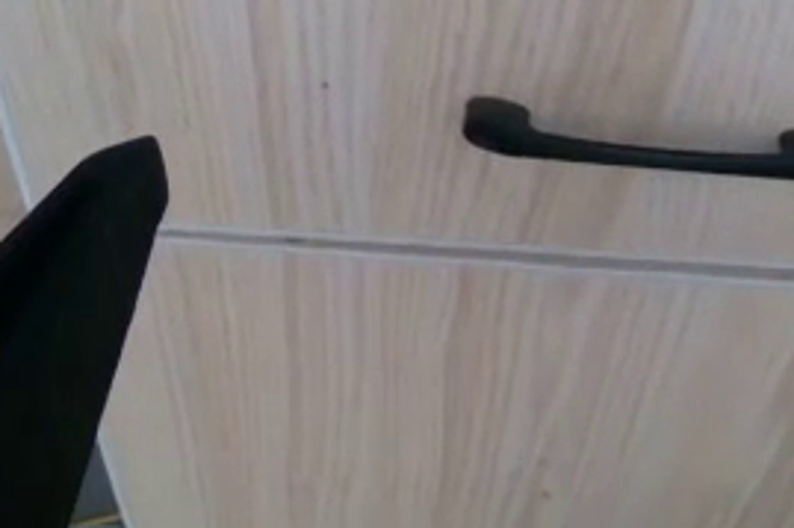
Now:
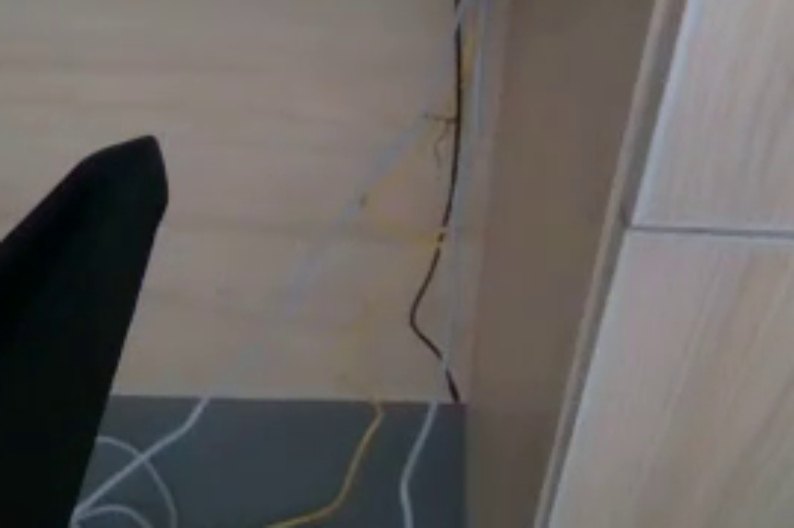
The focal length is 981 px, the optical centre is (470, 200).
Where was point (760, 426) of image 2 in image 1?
[292, 435]
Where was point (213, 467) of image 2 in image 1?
hidden
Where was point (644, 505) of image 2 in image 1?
[219, 514]
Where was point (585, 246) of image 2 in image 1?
hidden
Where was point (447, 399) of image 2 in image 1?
hidden
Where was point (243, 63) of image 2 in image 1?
hidden
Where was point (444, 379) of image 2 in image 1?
hidden
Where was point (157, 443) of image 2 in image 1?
out of view
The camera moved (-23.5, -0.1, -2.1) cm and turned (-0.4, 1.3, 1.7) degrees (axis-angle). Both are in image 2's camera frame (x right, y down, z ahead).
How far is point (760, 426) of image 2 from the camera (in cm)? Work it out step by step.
Match in image 1: (292, 435)
Lens distortion: small
With the camera's turn undone = (292, 435) rotated by (0.4, -1.3, -1.7) degrees = (276, 434)
Disparity in x = 276 - 760 = -484 px
Pixels from centre = 276 - 470 = -194 px
Depth = (focal length × move right - pixels from centre × move ahead) / disparity = (981 × (-23.5) - (-194) × (-2.1)) / (-484) = (-23053.5 - 407.4) / (-484) = -23460.9 / (-484) = 48.5 cm
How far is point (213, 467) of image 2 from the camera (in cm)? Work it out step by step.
Match in image 1: hidden, so can't triangulate
Depth ≈ 118.2 cm
